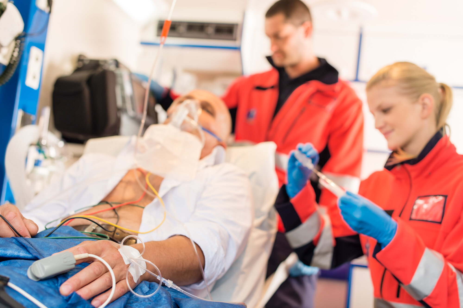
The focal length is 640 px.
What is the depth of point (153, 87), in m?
2.42
